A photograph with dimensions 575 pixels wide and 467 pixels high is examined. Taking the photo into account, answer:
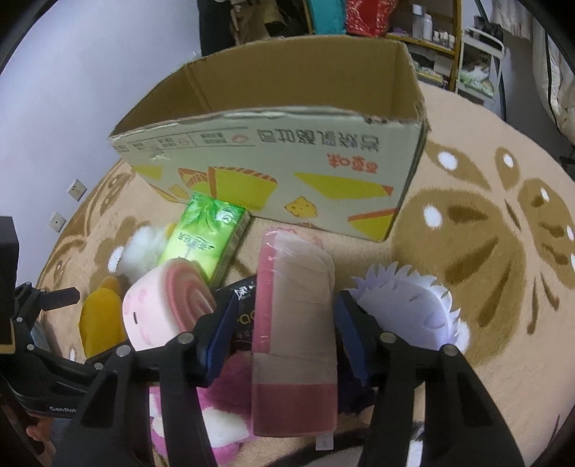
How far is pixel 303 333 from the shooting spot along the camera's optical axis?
11.0 cm

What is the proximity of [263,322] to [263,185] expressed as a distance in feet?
0.283

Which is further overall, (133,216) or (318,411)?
(133,216)

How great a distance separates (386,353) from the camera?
67 millimetres

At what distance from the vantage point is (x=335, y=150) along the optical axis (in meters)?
0.096

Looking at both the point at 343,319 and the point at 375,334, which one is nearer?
the point at 375,334

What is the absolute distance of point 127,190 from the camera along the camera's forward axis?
0.273m

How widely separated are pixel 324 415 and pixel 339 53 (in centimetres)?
26.8

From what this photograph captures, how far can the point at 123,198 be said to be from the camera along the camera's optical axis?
0.879 ft

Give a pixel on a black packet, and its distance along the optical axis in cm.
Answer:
[244,298], 14.6 cm

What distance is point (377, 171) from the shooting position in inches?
3.89

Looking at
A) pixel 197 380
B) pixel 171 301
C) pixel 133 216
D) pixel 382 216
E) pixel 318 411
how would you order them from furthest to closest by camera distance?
pixel 133 216 > pixel 382 216 > pixel 171 301 > pixel 318 411 > pixel 197 380

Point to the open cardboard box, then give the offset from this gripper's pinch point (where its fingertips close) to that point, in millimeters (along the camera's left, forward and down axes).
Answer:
[287,154], offset (1, -20, -80)

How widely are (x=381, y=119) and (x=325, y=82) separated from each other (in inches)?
6.20

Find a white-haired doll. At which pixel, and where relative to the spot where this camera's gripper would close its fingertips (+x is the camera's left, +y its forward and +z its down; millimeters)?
(413, 308), offset (-65, -31, 0)

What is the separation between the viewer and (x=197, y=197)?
182 mm

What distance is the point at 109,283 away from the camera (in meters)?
0.168

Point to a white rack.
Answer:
[478, 64]

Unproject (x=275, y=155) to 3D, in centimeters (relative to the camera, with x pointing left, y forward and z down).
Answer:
(0.6, 11.3, -4.4)

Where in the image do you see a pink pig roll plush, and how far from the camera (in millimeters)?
(165, 301), 108 millimeters

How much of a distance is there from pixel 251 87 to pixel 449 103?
0.325 metres

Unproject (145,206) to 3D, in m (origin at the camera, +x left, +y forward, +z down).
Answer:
(0.185, 0.245, -0.042)

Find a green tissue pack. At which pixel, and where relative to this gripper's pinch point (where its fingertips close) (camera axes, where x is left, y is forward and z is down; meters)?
[204, 234], offset (0.066, 0.037, -0.040)
